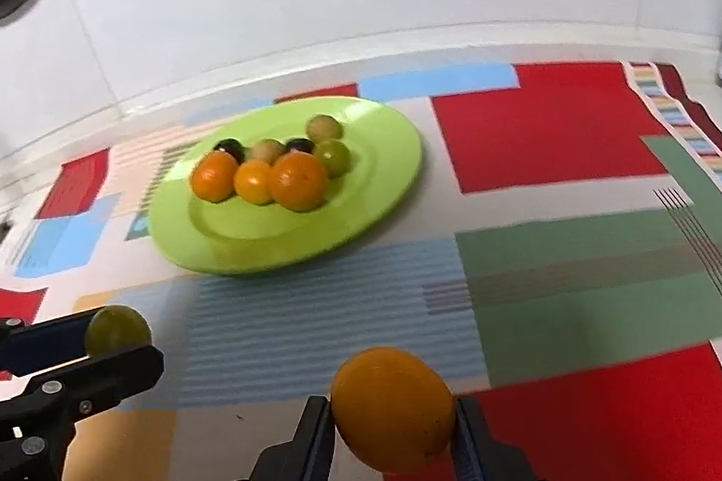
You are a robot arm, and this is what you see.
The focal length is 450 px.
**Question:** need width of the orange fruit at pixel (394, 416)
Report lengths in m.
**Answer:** 0.028 m

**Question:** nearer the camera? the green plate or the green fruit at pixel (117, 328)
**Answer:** the green fruit

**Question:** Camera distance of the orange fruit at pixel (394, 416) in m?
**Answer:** 0.100 m

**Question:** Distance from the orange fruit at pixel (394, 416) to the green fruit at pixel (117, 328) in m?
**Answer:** 0.111 m

